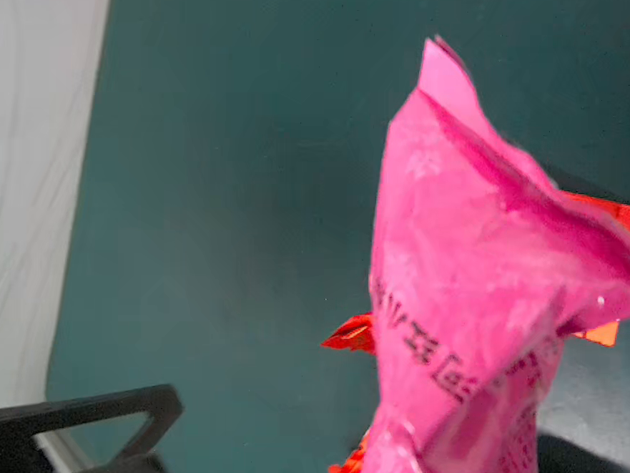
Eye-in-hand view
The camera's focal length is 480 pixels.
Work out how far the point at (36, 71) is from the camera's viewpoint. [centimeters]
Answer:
50.0cm
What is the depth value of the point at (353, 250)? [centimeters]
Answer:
28.5cm
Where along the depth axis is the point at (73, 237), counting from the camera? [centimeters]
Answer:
54.8cm
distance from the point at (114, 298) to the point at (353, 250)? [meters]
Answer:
0.282m
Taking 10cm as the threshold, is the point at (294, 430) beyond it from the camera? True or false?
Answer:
True
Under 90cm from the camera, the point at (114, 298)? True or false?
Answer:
True
